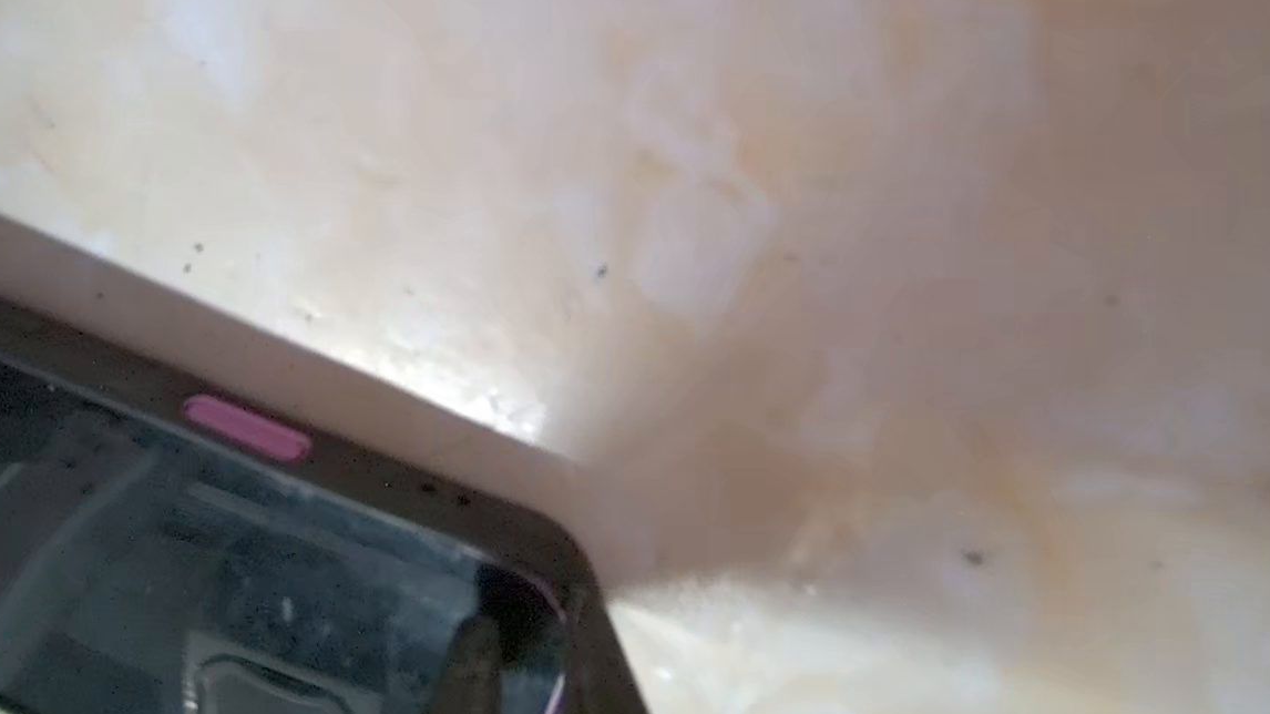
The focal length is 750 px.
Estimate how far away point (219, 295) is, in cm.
10.3
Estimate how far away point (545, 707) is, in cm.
10.4
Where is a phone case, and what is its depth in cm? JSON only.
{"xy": [4, 316], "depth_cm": 10.9}
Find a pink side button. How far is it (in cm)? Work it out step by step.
Location: (245, 426)
Edge pixels: (184, 403), (308, 454)
Size in pixels = sqrt((308 - 184)^2 + (454 - 403)^2) = 134 px
Real size ≈ 1.9 cm
Depth = focal length * real size / size in pixels = 750 * 1.9 / 134 = 10.6 cm
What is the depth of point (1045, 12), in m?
0.07
